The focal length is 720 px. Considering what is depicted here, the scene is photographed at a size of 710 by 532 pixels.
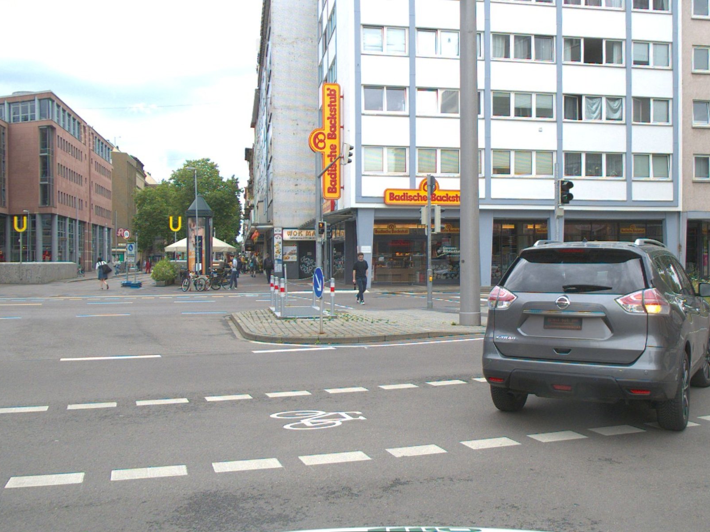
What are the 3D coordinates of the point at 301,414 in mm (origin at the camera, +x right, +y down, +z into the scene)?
(-525, 1402, 7107)

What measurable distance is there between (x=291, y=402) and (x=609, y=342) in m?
3.42

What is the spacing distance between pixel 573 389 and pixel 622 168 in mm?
33768

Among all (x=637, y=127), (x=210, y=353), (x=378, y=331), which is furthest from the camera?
(x=637, y=127)

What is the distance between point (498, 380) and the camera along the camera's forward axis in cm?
637

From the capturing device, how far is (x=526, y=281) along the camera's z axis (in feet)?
23.1

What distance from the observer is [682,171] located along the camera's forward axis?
1485 inches

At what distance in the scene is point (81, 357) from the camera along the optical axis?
11.7m

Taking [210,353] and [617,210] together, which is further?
[617,210]

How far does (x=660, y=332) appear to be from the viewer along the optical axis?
5.80 meters

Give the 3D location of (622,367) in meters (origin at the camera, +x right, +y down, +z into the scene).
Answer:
(2.19, 0.79, 5.79)

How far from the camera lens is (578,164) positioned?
1460 inches

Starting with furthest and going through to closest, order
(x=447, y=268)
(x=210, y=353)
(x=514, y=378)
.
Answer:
1. (x=447, y=268)
2. (x=210, y=353)
3. (x=514, y=378)

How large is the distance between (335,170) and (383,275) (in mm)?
8983

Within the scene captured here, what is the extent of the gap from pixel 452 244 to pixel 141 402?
3453 centimetres

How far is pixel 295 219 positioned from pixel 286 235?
123cm

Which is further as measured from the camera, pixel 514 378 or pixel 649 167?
pixel 649 167

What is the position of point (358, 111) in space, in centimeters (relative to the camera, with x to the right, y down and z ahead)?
(17, -713, 3461)

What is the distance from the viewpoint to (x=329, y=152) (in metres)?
36.7

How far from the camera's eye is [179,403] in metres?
7.76

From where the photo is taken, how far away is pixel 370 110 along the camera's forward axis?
130 ft

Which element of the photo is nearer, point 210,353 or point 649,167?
point 210,353

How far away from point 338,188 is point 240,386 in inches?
1120
